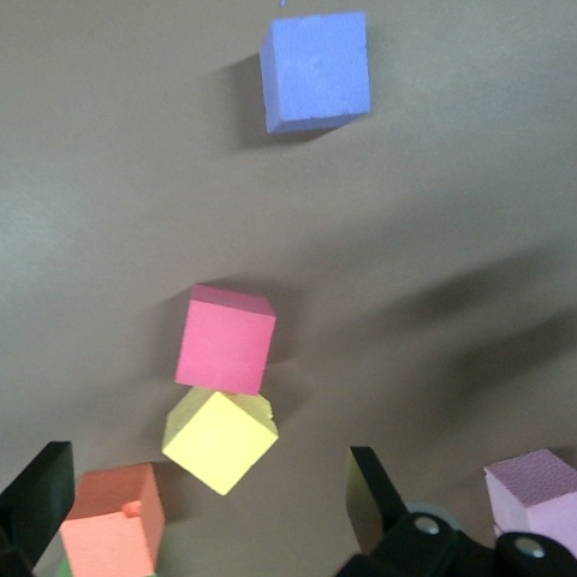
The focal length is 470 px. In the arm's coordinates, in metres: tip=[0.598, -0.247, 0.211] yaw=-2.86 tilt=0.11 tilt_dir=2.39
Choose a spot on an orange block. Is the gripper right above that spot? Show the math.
Orange block: at (112, 528)
Spot straight below the gripper: (212, 342)
Offset right in the picture ≈ -0.079 m
Offset up in the picture ≈ -0.141 m
Picture right, in the arm's axes = (cos(yaw), sin(yaw)) = (cos(-2.86), sin(-2.86)) = (-0.961, -0.278)
Picture up, in the arm's axes = (-sin(yaw), cos(yaw)) = (0.278, -0.961)
Move = offset right · picture right + offset up · picture up = -0.079 · (-0.961, -0.278) + (-0.141) · (0.278, -0.961) = (0.037, 0.157) m
New position = tip + move = (0.598, -0.247) + (0.037, 0.157) = (0.635, -0.090) m
Length of the move = √(0.037² + 0.157²) = 0.161 m
Lined up (within 0.02 m)? 0.161 ≥ 0.02, so no
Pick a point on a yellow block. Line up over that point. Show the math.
Yellow block: at (219, 432)
Spot straight below the gripper: (212, 342)
Offset right in the picture ≈ 0.002 m
Offset up in the picture ≈ -0.067 m
Picture right, in the arm's axes = (cos(yaw), sin(yaw)) = (cos(-2.86), sin(-2.86)) = (-0.961, -0.278)
Picture up, in the arm's axes = (-sin(yaw), cos(yaw)) = (0.278, -0.961)
Move = offset right · picture right + offset up · picture up = 0.002 · (-0.961, -0.278) + (-0.067) · (0.278, -0.961) = (-0.021, 0.064) m
New position = tip + move = (0.598, -0.247) + (-0.021, 0.064) = (0.577, -0.183) m
Length of the move = √((-0.021)² + 0.064²) = 0.067 m
Lined up to begin with (within 0.02 m)? 0.067 ≥ 0.02, so no
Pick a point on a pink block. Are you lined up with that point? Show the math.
Pink block: at (230, 325)
Spot straight below the gripper: (212, 342)
Offset right in the picture ≈ 0.012 m
Offset up in the picture ≈ 0.012 m
Picture right, in the arm's axes = (cos(yaw), sin(yaw)) = (cos(-2.86), sin(-2.86)) = (-0.961, -0.278)
Picture up, in the arm's axes = (-sin(yaw), cos(yaw)) = (0.278, -0.961)
Move = offset right · picture right + offset up · picture up = 0.012 · (-0.961, -0.278) + 0.012 · (0.278, -0.961) = (-0.008, -0.015) m
New position = tip + move = (0.598, -0.247) + (-0.008, -0.015) = (0.590, -0.262) m
Length of the move = √((-0.008)² + (-0.015)²) = 0.017 m
Lined up (within 0.02 m)? 0.017 < 0.02, so yes
